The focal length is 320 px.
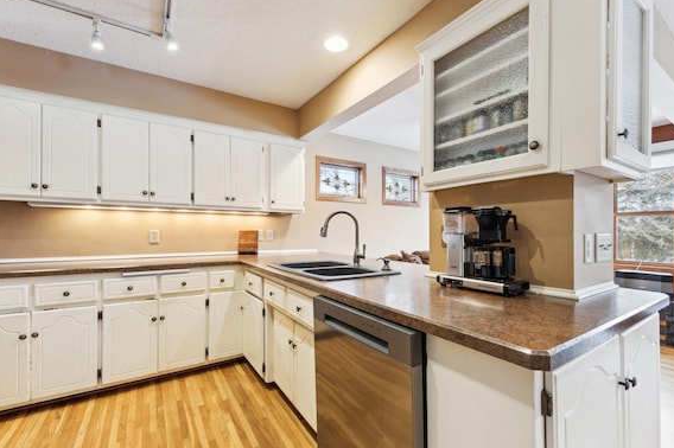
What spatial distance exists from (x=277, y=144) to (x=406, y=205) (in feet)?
7.87

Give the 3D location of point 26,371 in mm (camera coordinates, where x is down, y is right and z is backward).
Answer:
(932, -1954, -2021)

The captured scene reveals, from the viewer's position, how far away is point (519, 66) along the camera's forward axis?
127 centimetres

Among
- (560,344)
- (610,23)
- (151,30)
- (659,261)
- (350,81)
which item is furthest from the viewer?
(659,261)

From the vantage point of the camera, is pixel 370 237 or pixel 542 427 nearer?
pixel 542 427

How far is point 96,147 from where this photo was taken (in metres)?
2.44

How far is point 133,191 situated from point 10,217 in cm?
85

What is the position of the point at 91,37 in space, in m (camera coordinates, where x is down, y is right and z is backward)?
(-1.17, -1.54, -2.03)

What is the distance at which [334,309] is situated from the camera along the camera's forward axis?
1.37 metres

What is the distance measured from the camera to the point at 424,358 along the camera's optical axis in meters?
1.01

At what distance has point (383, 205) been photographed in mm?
4632

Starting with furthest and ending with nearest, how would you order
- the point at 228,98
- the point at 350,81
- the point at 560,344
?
the point at 228,98 → the point at 350,81 → the point at 560,344

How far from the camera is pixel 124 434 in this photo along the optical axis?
1.82m

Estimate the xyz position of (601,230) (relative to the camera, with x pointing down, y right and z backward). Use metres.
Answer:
(0.03, 1.11, -1.34)

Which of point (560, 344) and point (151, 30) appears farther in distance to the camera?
point (151, 30)

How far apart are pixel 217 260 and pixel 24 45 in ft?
6.71

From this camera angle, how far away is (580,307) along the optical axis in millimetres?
1088

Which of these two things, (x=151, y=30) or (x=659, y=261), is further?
(x=659, y=261)

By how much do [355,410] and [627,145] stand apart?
1414mm

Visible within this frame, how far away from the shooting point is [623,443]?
100 cm

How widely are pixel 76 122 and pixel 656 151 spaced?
5.89 m

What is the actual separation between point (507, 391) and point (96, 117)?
3.05m

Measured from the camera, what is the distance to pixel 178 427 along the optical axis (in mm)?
1879
